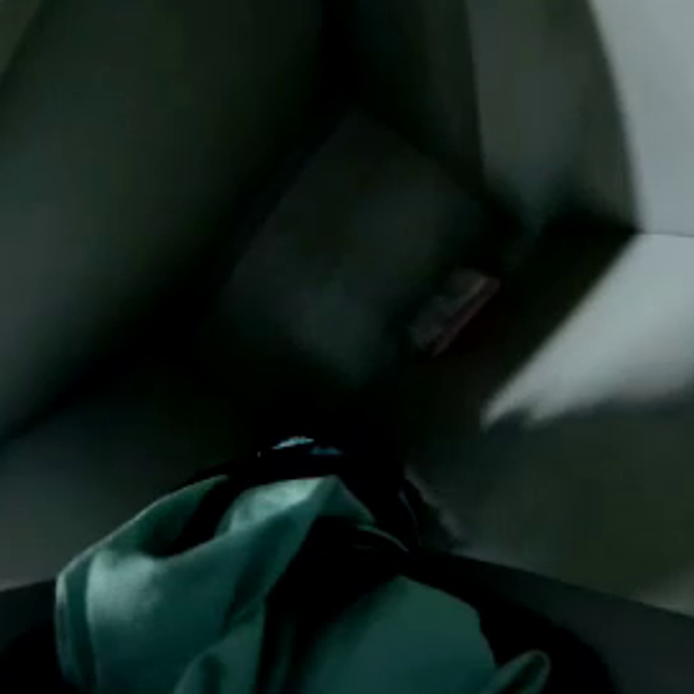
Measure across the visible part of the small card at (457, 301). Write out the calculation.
Real size: about 7.7 cm
Edge pixels: (414, 351), (482, 274)
Size in pixels = sqrt((482 - 414)^2 + (351 - 274)^2) = 103 px
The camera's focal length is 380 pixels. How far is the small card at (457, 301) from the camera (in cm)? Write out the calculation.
Depth = focal length * real size / size in pixels = 380 * 7.7 / 103 = 28.4 cm
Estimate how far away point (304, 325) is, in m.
0.39
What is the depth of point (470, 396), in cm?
22.8
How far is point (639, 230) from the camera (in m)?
0.16
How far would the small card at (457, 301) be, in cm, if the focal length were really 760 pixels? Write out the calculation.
Depth = focal length * real size / size in pixels = 760 * 7.7 / 103 = 56.8 cm
